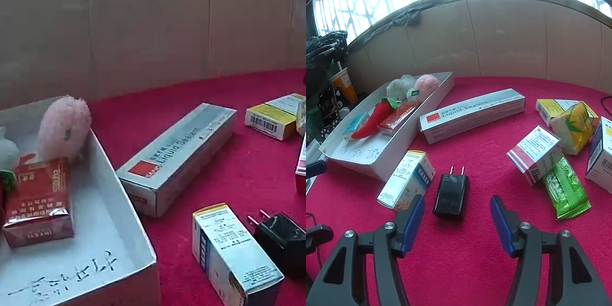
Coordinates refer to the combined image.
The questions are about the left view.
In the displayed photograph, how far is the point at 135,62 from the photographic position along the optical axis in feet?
1.666

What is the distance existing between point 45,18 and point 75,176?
25.2 cm

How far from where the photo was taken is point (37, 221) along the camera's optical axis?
0.224m

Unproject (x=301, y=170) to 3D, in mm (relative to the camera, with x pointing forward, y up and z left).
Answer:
(255, -11, -122)

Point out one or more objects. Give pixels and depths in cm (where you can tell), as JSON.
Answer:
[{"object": "black charger", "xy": [278, 230], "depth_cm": 19.2}, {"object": "white tray", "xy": [115, 171]}]

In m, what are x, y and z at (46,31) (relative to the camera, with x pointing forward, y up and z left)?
(0.428, 0.176, 0.150)

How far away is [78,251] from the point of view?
0.223 metres

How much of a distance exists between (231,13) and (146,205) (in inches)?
16.99

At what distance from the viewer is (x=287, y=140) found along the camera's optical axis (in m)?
0.360

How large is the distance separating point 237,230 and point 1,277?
0.165 metres

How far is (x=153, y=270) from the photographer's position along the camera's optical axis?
0.160 metres

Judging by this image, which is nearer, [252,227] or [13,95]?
[252,227]

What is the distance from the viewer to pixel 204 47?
0.546 meters

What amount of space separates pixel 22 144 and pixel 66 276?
22.5 centimetres

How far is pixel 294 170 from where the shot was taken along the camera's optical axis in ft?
1.008

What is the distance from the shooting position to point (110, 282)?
150mm

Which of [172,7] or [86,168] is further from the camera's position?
[172,7]

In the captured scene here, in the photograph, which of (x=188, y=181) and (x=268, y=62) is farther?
(x=268, y=62)
